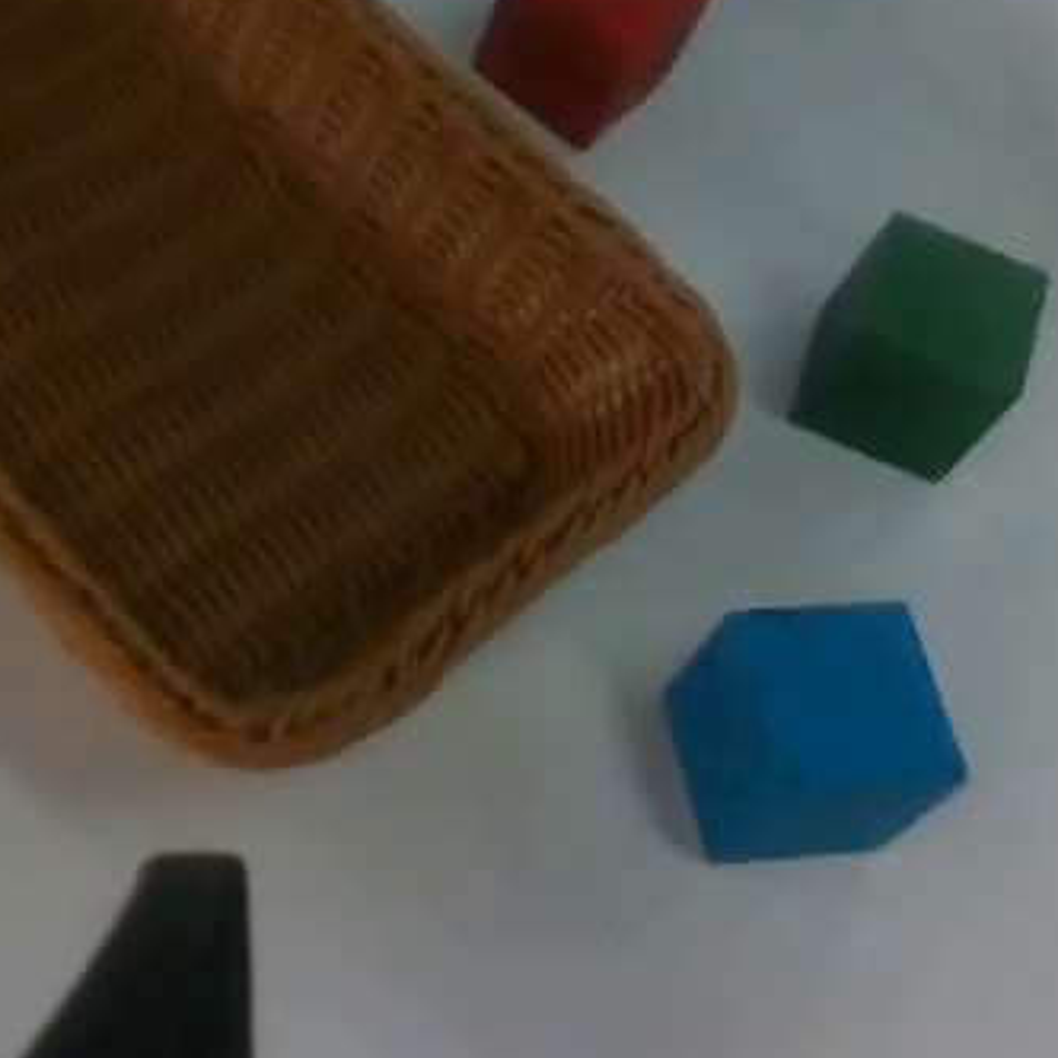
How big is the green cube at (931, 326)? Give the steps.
Physical span ≈ 6.7 cm
Endpoints: (878, 455), (967, 240)
Apparent span = √((967 - 878)² + (455 - 240)²) = 233 px
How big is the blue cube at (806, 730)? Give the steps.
Physical span ≈ 6.6 cm
Endpoints: (684, 767), (934, 692)
Apparent span = √((934 - 684)² + (767 - 692)²) = 261 px
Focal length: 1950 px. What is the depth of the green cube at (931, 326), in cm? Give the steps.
Distance = focal length × physical span / apparent span = 1950 × 6.7 / 233 = 56.1 cm
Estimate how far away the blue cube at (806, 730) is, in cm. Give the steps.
Distance = focal length × physical span / apparent span = 1950 × 6.6 / 261 = 49.3 cm
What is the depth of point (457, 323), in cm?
56.1
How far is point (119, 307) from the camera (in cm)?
54.8
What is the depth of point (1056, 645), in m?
0.566
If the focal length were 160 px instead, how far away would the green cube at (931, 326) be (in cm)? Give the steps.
Distance = focal length × physical span / apparent span = 160 × 6.7 / 233 = 4.6 cm
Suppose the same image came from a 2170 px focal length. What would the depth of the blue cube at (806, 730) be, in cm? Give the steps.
Distance = focal length × physical span / apparent span = 2170 × 6.6 / 261 = 54.9 cm
